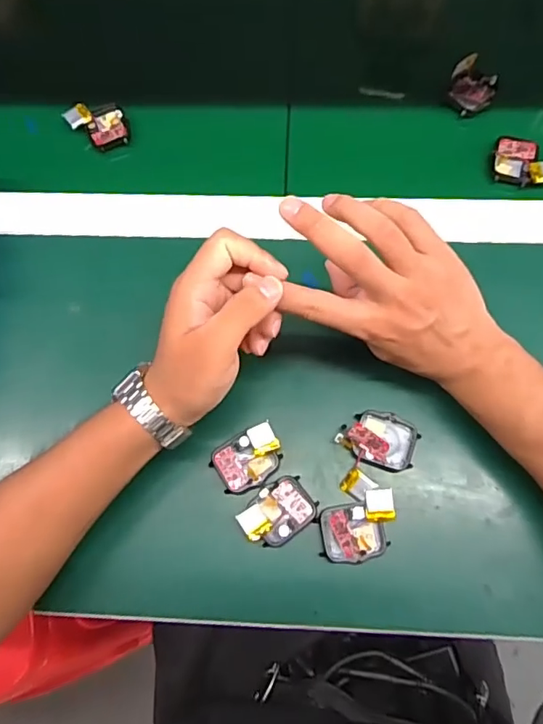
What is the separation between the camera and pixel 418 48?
1.037 meters

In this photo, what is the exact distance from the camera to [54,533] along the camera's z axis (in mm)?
323

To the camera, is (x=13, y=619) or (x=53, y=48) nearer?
(x=13, y=619)

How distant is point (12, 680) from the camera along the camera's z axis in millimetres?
631

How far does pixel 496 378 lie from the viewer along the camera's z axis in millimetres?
336

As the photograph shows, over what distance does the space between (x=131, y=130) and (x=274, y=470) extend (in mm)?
330

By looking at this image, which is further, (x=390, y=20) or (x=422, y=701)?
(x=390, y=20)

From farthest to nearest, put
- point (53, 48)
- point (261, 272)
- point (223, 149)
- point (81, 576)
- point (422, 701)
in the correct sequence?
point (53, 48) > point (223, 149) > point (422, 701) > point (81, 576) > point (261, 272)

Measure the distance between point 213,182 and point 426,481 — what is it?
13.32 inches

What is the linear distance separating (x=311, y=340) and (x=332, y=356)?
21 millimetres

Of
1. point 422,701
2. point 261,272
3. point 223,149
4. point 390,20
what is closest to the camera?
point 261,272

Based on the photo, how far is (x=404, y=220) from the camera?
12.82 inches

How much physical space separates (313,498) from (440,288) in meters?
0.172

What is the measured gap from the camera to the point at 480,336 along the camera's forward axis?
0.343m

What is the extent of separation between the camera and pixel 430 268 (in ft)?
1.055

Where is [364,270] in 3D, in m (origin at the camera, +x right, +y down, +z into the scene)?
(0.054, -0.053, 0.303)

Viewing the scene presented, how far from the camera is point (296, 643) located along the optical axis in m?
0.470

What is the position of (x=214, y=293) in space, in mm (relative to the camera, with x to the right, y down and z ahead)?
(-34, -41, 315)

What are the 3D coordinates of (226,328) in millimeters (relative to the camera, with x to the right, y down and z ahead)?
(-26, -19, 297)

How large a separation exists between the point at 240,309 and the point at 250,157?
0.885 feet

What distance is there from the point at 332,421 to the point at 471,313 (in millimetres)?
129

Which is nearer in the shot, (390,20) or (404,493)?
(404,493)

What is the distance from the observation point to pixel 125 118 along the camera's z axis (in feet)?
1.560
